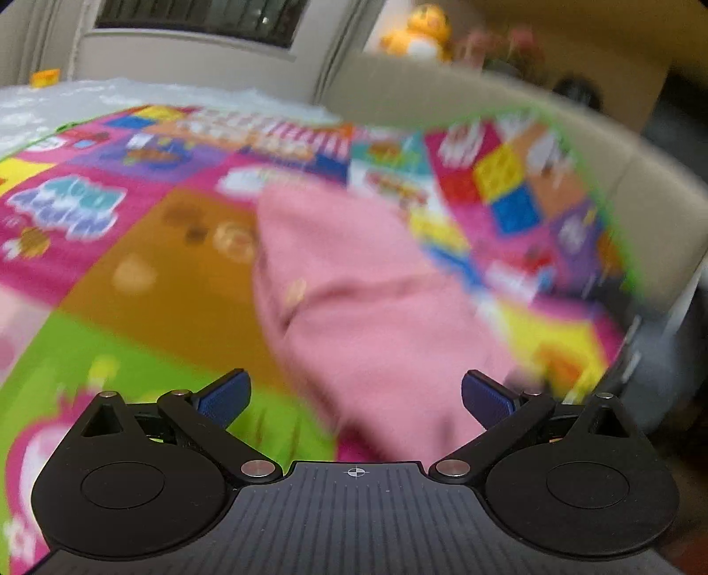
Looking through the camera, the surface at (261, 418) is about 0.172 m away.
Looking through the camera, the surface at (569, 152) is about 0.426 m away.
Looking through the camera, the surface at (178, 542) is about 0.036 m away.
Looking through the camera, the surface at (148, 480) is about 0.048 m away.
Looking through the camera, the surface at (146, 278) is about 0.231 m away.
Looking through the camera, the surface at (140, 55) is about 1.276 m away.
